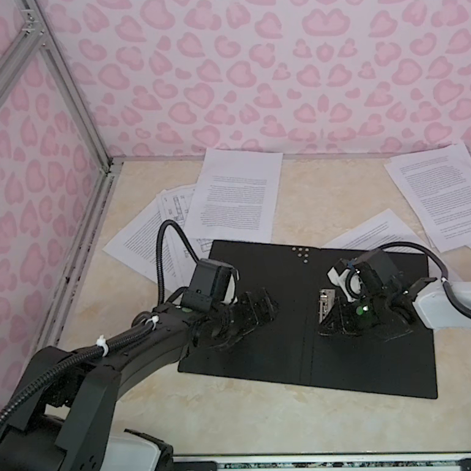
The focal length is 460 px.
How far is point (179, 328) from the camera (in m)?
0.624
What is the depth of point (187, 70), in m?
1.071
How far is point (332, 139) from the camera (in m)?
1.231
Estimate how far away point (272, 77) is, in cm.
108.5
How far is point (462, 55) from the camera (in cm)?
104.0
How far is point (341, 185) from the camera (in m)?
1.178
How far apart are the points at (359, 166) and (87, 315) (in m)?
0.734
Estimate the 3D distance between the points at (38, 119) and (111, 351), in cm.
68.9
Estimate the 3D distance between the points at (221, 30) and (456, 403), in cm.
88.2
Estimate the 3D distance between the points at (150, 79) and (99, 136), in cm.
24.3
